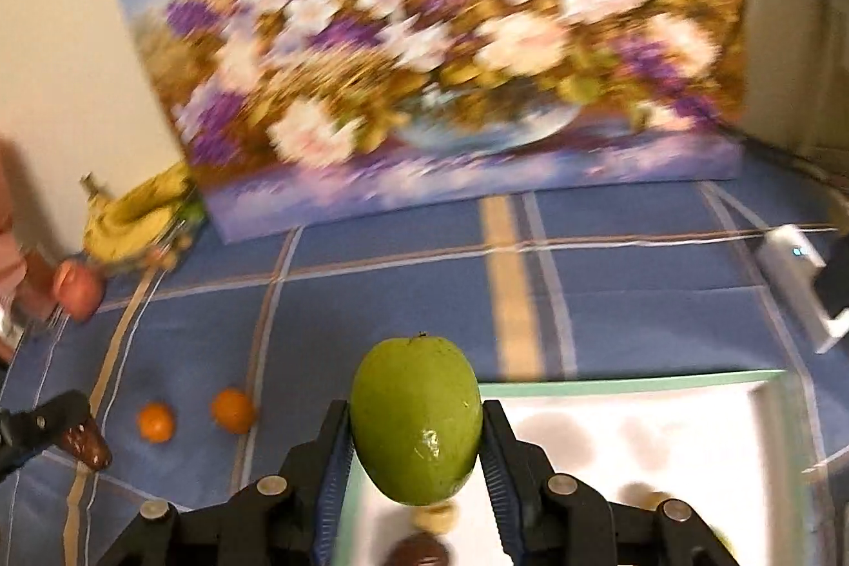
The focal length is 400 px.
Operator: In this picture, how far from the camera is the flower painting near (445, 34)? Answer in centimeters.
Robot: approx. 26.4 centimeters
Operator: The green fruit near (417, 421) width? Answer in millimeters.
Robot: approx. 36 millimeters
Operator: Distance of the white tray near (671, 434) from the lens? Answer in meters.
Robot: approx. 0.207 meters
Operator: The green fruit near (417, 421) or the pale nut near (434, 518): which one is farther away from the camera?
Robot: the pale nut
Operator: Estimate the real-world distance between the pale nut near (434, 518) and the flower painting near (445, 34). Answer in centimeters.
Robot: approx. 34.6 centimeters
